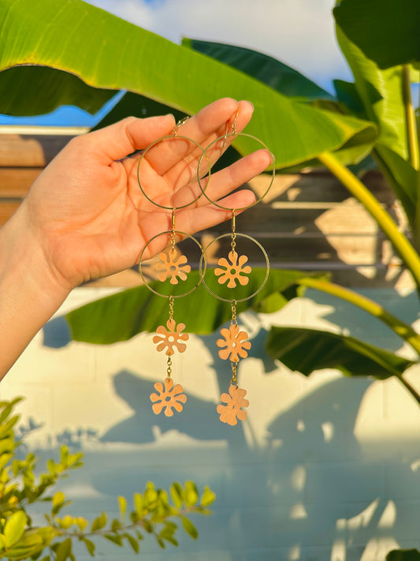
Prompt: Guess how far the gold chain at (x=233, y=230) is from the lens.
Response: 18.2 inches

Prompt: Give me a length estimate for the gold chain at (x=233, y=230).
Response: 1.1 inches

Prompt: the gold hoop at (x=224, y=140) broader than 3 inches
Response: no

Prompt: Estimate how far from the lens the peach flower charm at (x=232, y=405) is.
Response: 18.0 inches

Prompt: For my lab report, what is the width of the gold chain at (x=233, y=230)?
Response: 0.1 inches

